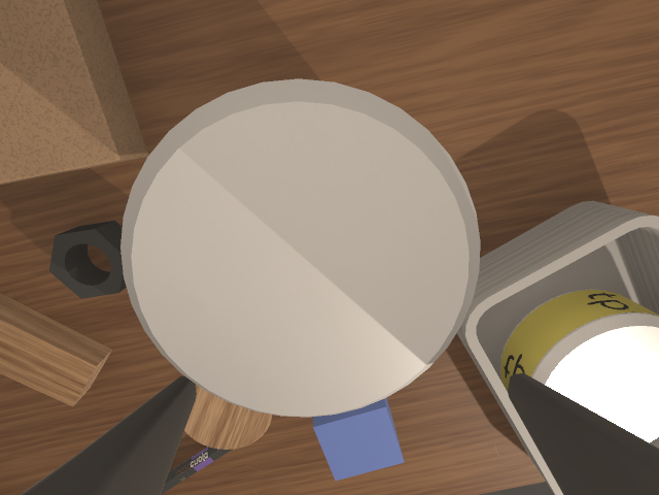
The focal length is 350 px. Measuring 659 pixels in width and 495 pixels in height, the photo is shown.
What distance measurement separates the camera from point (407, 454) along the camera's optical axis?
22.8 cm

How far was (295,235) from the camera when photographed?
6.7 cm

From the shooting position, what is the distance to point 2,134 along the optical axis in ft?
0.448

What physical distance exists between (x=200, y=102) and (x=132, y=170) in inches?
1.83

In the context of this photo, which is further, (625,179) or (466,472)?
(466,472)

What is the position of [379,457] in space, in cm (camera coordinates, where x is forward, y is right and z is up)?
(17.9, 2.5, -10.7)

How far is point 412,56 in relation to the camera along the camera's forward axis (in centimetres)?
15.7

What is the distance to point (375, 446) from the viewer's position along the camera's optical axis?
17.7cm

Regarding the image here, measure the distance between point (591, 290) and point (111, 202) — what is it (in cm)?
24.9

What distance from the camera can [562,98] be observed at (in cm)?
16.5

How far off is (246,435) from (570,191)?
0.620ft

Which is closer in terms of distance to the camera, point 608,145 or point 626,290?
point 608,145

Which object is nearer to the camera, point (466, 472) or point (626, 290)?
point (626, 290)

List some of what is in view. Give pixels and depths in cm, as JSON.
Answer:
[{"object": "cube", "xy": [358, 439], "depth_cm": 17.6}, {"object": "can", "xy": [300, 248], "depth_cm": 6.8}, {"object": "block", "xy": [47, 353], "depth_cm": 17.9}, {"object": "nut", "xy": [79, 264], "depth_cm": 17.3}, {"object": "pencil", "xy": [192, 466], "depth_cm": 21.3}]

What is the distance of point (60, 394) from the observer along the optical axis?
18.7 cm

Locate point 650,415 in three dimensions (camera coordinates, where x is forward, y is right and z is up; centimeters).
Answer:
(17.6, 16.0, -8.3)

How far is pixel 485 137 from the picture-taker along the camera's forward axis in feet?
0.555

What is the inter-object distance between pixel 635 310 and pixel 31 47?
0.274 metres
